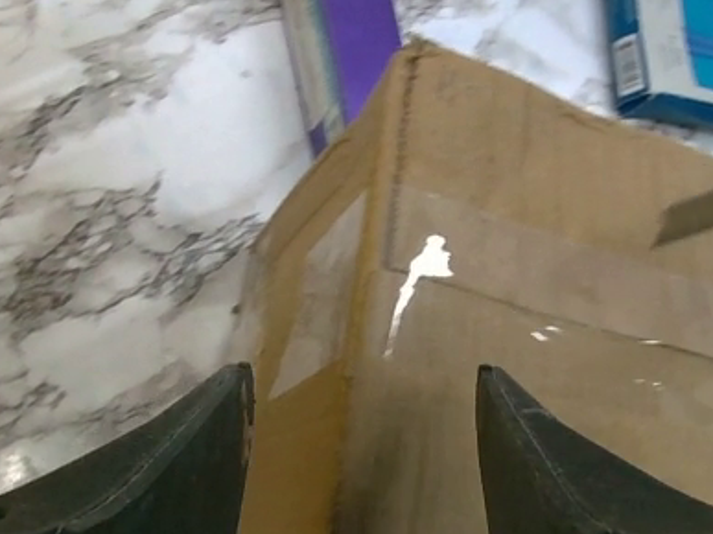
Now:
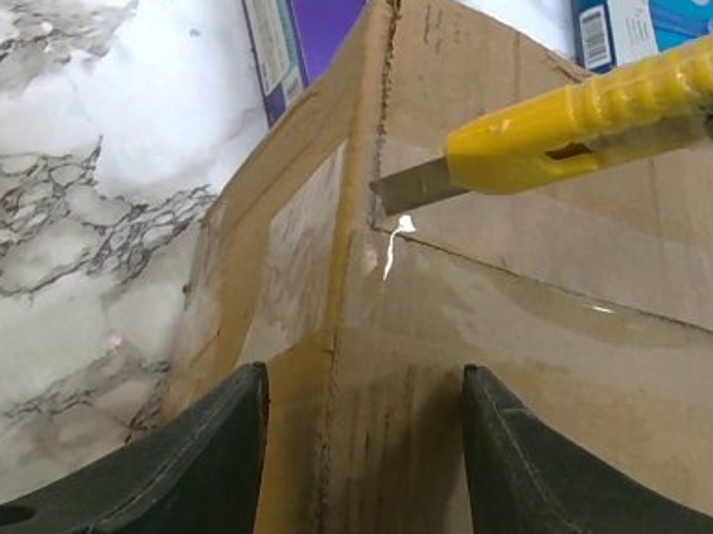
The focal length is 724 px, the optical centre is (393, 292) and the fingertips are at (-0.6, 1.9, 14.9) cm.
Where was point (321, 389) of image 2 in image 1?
[338, 411]
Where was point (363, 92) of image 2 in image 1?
[382, 146]
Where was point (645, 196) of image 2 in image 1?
[650, 231]
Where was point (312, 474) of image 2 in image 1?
[330, 485]
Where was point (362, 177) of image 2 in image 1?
[379, 223]
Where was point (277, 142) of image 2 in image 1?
[313, 182]
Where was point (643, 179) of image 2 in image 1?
[649, 216]
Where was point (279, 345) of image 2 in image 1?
[309, 368]
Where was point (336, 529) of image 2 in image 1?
[348, 533]
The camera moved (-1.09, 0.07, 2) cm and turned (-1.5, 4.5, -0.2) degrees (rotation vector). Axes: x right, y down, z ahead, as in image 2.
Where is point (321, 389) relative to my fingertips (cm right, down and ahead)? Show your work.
In image 1: (338, 411)
Lens distortion: small
Without the rotation = (338, 411) rotated by (1.5, -4.5, 0.2) degrees = (280, 392)
Disparity in x = 280 - 321 = -41 px
Pixels from centre = 280 - 393 = -113 px
Depth = (focal length · move right - pixels from centre · move ahead) / disparity = (724 · (-1.09) - (-113) · 2) / (-41) = (-789.16 - (-226)) / (-41) = -563.16 / (-41) = 13.7 cm
Right of the camera = (x - centre x) · depth / focal length = (321 - 393) · 13.7 / 724 = -1.4 cm
Down from the camera = (y - centre y) · depth / focal length = (389 - 292) · 13.7 / 724 = 1.8 cm
From the fingertips = (right, down, depth) - fingertips = (-1.4, 1.8, 13.7) - (-0.6, 1.9, 14.9) = (-0.8, -0.1, -1.2) cm
Would closing now pinch that exact spot? yes
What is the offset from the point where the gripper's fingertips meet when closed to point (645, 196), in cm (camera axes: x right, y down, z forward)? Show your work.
In image 1: (650, 231)
Lens distortion: small
Without the rotation = (650, 231) rotated by (1.5, -4.5, 0.2) degrees = (588, 214)
Disparity in x = 588 - 645 = -57 px
Pixels from centre = 588 - 393 = 195 px
Depth = (focal length · move right - pixels from centre · move ahead) / disparity = (724 · (-1.09) - 195 · 2) / (-57) = (-789.16 - 390) / (-57) = -1179.16 / (-57) = 20.7 cm
Right of the camera = (x - centre x) · depth / focal length = (645 - 393) · 20.7 / 724 = 7.2 cm
Down from the camera = (y - centre y) · depth / focal length = (196 - 292) · 20.7 / 724 = -2.7 cm
From the fingertips = (right, down, depth) - fingertips = (7.2, -2.7, 20.7) - (-0.6, 1.9, 14.9) = (7.8, -4.6, 5.8) cm
Would closing now pinch that exact spot? no
